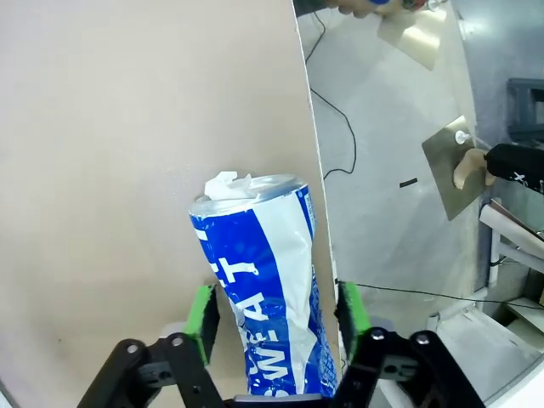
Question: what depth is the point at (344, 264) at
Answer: 44.7 in

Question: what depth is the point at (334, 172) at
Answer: 41.5 in

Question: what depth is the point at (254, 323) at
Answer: 4.9 in

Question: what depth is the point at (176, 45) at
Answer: 5.3 in

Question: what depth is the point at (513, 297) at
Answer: 55.6 in

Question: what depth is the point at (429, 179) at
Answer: 44.4 in

